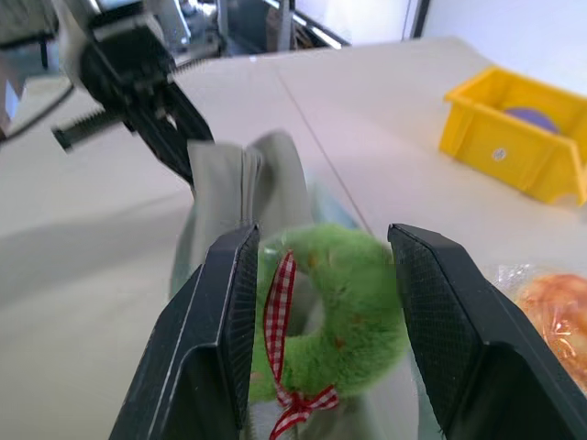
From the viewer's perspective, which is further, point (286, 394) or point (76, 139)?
point (76, 139)

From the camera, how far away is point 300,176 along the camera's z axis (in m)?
0.188

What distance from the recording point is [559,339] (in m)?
0.261

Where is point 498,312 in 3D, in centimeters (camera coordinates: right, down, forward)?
(3.5, 1.6, 6.1)

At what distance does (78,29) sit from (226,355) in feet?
0.703

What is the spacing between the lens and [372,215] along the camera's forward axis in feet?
1.306

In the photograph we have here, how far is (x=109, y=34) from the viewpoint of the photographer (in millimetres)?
199

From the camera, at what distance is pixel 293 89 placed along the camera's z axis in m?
0.603

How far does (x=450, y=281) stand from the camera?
6.6cm

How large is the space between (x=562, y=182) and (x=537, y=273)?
122 mm

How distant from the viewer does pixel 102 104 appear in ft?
0.725

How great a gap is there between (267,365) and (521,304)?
0.859ft

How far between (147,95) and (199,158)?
0.066 metres

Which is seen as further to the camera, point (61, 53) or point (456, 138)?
point (456, 138)

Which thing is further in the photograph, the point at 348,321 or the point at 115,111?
the point at 115,111

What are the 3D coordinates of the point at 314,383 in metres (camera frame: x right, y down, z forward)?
(0.007, 0.046, 0.102)

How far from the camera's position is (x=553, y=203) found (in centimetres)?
41.5

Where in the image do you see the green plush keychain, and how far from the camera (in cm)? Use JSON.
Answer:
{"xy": [335, 313], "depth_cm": 9.8}
